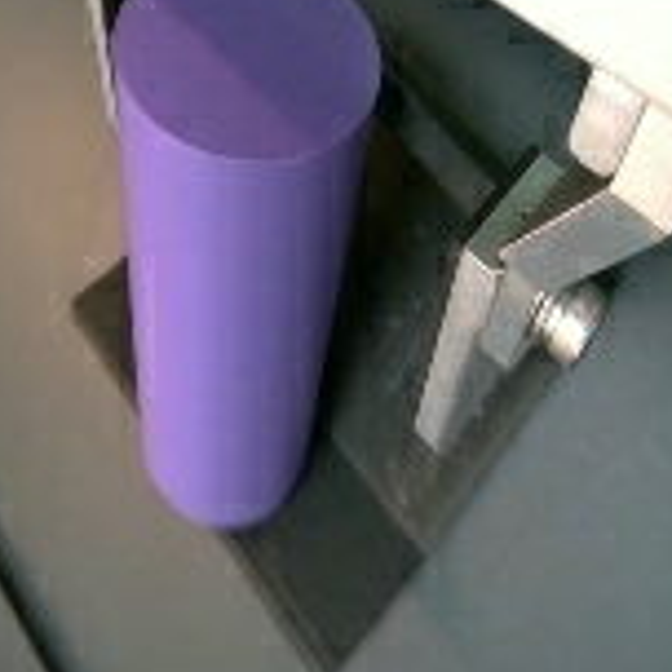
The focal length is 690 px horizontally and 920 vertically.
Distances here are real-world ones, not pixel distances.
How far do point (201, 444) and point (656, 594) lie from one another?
0.389 feet

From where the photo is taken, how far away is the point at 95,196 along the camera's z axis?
256 millimetres

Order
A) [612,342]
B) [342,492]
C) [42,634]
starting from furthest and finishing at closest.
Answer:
[42,634] > [342,492] > [612,342]

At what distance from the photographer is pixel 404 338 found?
201mm

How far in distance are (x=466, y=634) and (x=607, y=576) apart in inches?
1.61

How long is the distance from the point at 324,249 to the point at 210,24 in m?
0.038

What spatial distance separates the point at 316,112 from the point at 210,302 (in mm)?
34

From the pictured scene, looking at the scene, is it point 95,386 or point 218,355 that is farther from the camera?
point 95,386

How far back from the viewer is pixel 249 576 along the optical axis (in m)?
0.194

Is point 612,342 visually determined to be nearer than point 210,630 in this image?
Yes

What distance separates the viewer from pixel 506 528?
19.8 cm

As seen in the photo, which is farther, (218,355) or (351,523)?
(351,523)

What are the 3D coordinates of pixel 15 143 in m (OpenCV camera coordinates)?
(-0.133, -0.060, 0.274)

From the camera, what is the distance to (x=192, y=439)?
0.163m

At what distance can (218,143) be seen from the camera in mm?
114

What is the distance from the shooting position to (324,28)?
0.132 meters

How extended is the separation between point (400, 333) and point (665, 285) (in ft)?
0.217

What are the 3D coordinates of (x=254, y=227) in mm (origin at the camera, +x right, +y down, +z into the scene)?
(-15, -14, 121)

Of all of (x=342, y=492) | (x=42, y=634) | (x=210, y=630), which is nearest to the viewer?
(x=342, y=492)

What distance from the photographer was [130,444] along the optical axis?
0.256 m

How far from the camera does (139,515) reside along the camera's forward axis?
0.256 m

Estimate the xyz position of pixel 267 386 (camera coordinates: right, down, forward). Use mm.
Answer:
(-15, 8, 152)

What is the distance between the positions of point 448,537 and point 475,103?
92 mm
